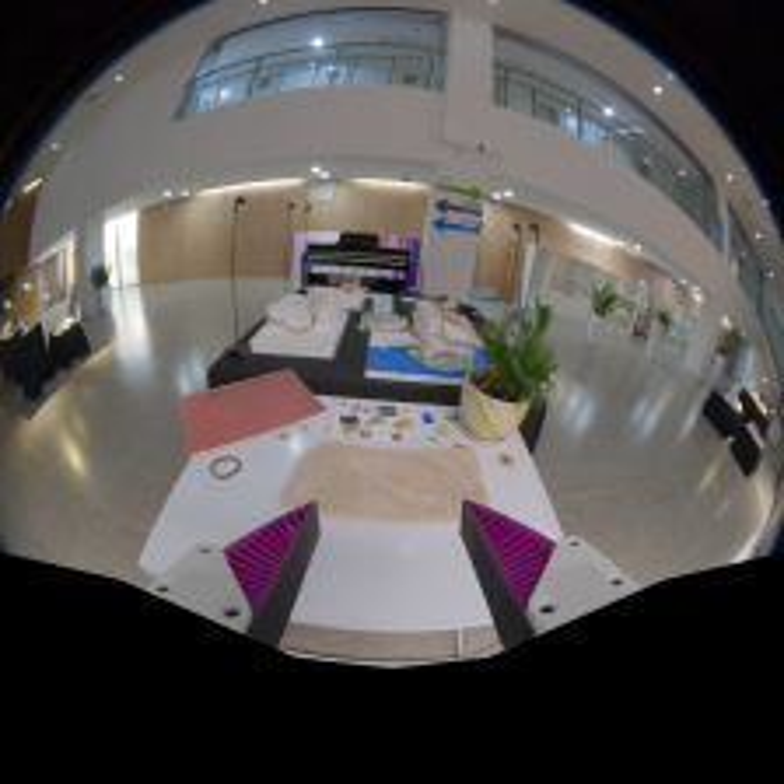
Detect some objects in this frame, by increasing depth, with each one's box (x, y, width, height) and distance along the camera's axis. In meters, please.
- beige cloth mat: [280, 444, 206, 78]; 0.604 m
- potted green plant: [458, 301, 98, 140]; 0.616 m
- red folder: [182, 371, 144, 84]; 0.697 m
- black light stand: [228, 196, 20, 161]; 1.072 m
- blue board: [364, 346, 122, 36]; 1.079 m
- potted green plant: [588, 284, 35, 59]; 4.068 m

